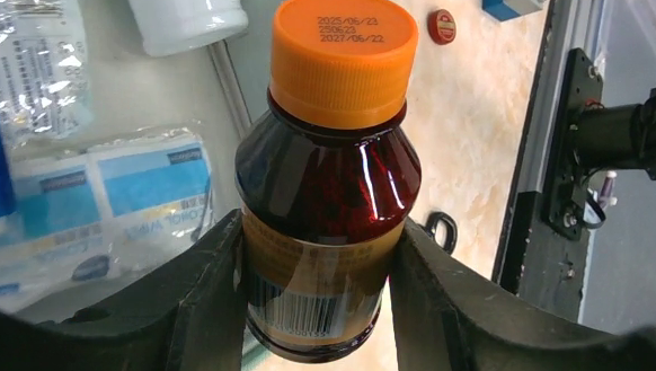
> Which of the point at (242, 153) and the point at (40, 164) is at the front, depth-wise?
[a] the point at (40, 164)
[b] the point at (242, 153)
b
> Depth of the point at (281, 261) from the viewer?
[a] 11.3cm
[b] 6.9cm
a
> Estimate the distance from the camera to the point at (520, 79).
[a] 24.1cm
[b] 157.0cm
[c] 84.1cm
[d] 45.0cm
d
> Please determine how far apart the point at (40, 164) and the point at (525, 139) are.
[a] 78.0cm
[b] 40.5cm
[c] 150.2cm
b
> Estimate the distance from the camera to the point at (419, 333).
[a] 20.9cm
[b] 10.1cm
b
